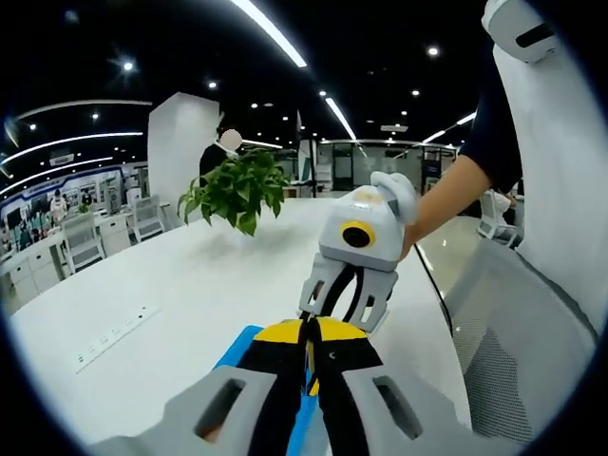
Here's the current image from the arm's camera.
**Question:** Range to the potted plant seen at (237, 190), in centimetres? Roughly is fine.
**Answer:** I'd say 56 centimetres.

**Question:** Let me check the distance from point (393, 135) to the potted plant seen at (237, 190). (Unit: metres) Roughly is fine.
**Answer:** Roughly 5.96 metres in a straight line.

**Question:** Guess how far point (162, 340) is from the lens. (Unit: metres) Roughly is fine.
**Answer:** 0.25 metres or so.

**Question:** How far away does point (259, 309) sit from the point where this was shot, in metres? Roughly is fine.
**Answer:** Approximately 0.37 metres.

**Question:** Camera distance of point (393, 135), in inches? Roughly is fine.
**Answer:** Somewhere near 202 inches.

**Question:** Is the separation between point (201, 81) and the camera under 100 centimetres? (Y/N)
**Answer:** N

